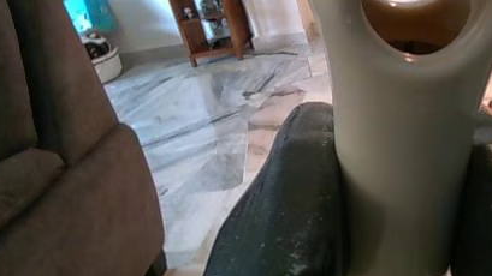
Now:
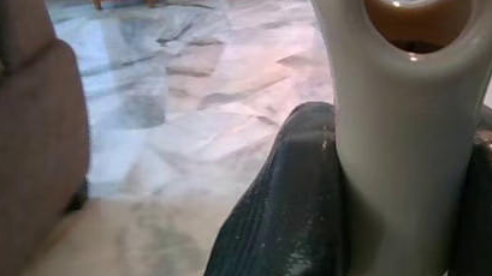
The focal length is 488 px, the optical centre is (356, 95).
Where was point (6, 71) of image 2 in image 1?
[65, 166]
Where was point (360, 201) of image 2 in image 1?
on the gripper
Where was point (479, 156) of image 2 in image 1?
on the gripper
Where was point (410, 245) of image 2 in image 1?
on the gripper
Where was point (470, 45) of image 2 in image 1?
on the gripper
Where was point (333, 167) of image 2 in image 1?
on the gripper
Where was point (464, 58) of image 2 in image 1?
on the gripper
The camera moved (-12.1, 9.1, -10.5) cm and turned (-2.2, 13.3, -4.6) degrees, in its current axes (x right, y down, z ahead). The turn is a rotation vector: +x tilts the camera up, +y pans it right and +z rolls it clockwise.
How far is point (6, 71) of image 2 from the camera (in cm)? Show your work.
In image 1: (65, 166)
Lens distortion: small
With the camera's turn undone = (65, 166) rotated by (2.2, -13.3, 4.6) degrees = (-120, 126)
Parallax in x = -120 - 6 = -126 px
Pixels from centre = -120 - 356 = -476 px
Depth = (focal length · move right - pixels from centre · move ahead) / parallax = (488 · (-12.1) - (-476) · (-10.5)) / (-126) = (-5904.8 - 4998) / (-126) = -10902.8 / (-126) = 86.5 cm
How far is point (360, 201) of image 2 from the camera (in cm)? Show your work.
In image 1: it moves with the camera, so can't triangulate
Estimated depth ≈ 7.2 cm
